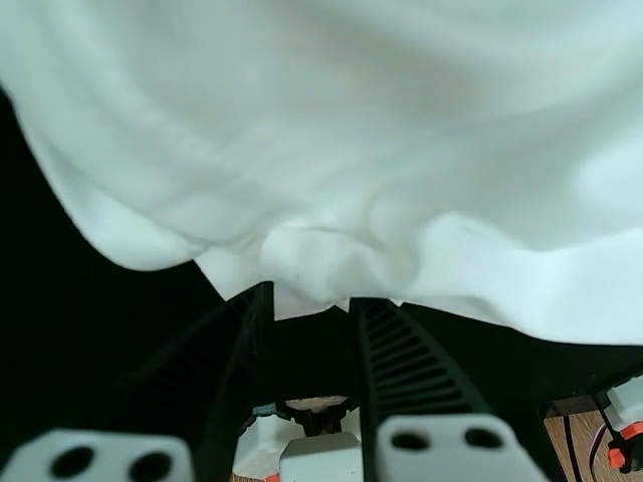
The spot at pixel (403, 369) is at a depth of 112 millimetres.
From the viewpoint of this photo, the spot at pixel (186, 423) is 98 millimetres away.
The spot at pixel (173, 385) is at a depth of 108 millimetres.
